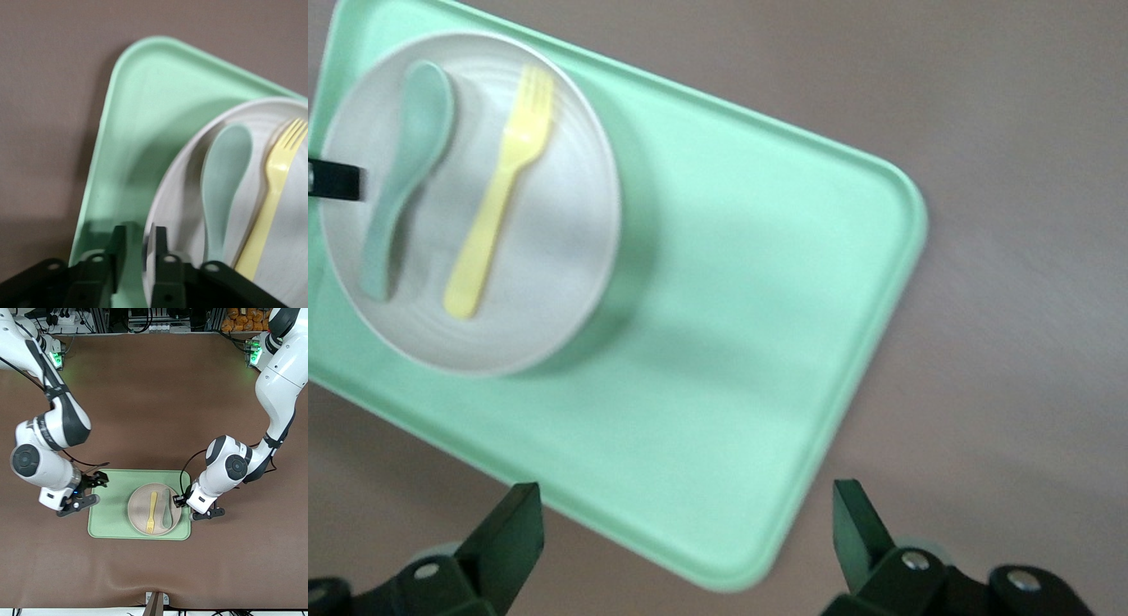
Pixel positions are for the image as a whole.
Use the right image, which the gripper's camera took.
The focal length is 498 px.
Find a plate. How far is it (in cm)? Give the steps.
Location: (551, 257)
Edge pixels: (471, 32), (471, 373)
Size in the image = 373 - 32 = 341 px
Actual size ≈ 19.4 cm
Depth = focal length · actual size / size in the image = 498 · 19.4 / 341 = 28.3 cm
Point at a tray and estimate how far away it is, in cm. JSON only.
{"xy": [756, 373], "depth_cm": 28.6}
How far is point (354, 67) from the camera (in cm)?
31.7
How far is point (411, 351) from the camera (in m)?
0.301
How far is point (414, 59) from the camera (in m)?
0.284
